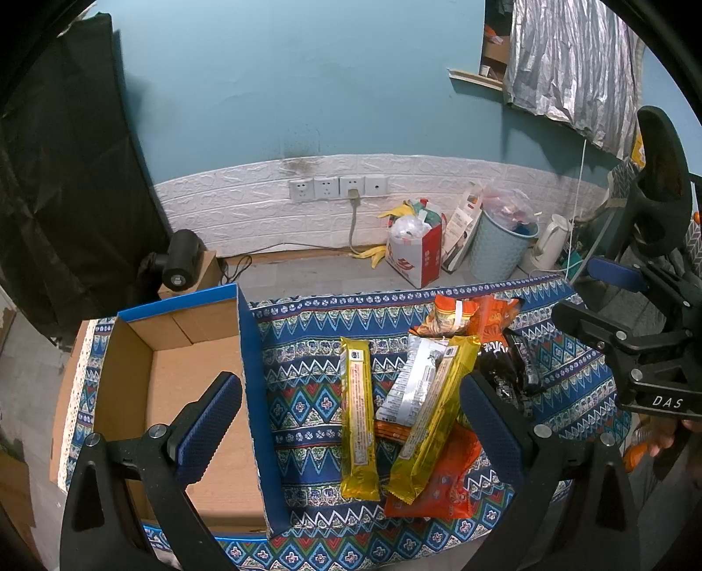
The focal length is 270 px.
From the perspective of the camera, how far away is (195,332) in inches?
14.97

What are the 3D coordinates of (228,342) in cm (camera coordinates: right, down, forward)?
(-19.6, 7.5, 40.2)

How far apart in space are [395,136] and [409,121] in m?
0.067

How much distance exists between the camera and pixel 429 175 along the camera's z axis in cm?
85.1

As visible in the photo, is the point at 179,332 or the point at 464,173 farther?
the point at 464,173

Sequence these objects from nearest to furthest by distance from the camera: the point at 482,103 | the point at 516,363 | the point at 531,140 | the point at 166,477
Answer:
the point at 166,477 → the point at 516,363 → the point at 482,103 → the point at 531,140

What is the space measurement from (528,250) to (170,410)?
1.432 m

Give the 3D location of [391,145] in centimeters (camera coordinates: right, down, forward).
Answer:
(13.7, -48.7, 76.3)

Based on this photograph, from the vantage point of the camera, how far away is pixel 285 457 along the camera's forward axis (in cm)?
28.7

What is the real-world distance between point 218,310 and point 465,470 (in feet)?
1.260

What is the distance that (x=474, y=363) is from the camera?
310 mm

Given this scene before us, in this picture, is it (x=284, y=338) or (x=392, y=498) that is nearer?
(x=392, y=498)

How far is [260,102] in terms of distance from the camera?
60.7 centimetres

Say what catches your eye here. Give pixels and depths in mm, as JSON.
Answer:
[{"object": "white kettle", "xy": [548, 242], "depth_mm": 941}, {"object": "silver packet", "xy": [408, 387], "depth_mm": 318}, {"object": "small box", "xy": [208, 273], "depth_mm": 906}, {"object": "open blue-sided cardboard box", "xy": [183, 395], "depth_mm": 339}, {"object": "blue patterned cloth", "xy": [306, 387], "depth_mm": 341}, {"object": "pale blue bin", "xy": [499, 247], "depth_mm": 840}]

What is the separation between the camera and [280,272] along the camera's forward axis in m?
1.015

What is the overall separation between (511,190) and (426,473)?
87.1cm

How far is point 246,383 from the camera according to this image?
25.0 cm

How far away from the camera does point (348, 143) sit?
75.1cm
